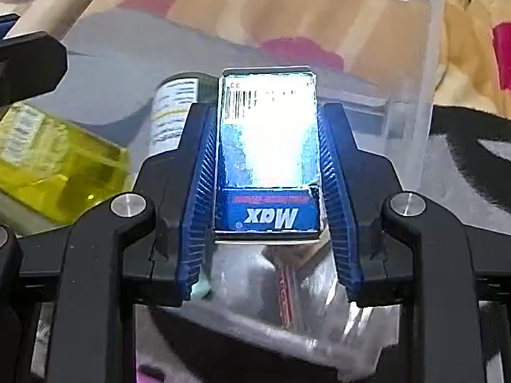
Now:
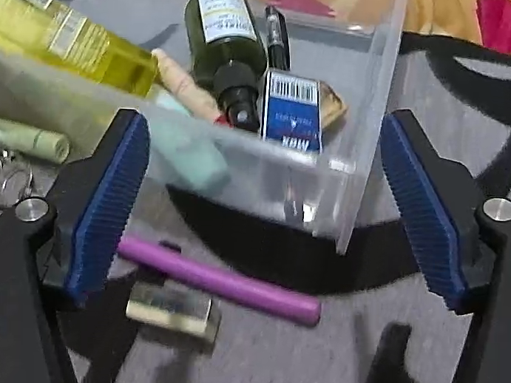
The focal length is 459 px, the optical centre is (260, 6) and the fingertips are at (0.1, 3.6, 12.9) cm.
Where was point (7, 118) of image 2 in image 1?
out of view
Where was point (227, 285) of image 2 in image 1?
out of view
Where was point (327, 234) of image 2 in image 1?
[327, 364]
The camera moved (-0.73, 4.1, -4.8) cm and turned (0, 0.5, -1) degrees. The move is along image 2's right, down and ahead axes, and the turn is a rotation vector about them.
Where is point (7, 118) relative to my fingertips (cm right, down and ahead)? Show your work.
In image 1: out of view, so can't triangulate
Depth by eye ~ 25.4 cm
Right of the camera ~ -16.2 cm
Down from the camera ~ 7.2 cm
From the fingertips = (right, down, depth) - fingertips = (-16.2, 7.2, 25.4) - (0.1, 3.6, 12.9) = (-16.3, 3.6, 12.5) cm
Would closing now pinch that exact spot? no
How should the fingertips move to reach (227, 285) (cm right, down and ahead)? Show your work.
In image 1: out of view, so can't triangulate
Depth by eye ~ 17.0 cm
Right of the camera ~ -1.4 cm
Down from the camera ~ 12.0 cm
From the fingertips = (right, down, depth) - fingertips = (-1.4, 12.0, 17.0) - (0.1, 3.6, 12.9) = (-1.5, 8.4, 4.1) cm
Would closing now pinch that exact spot? no
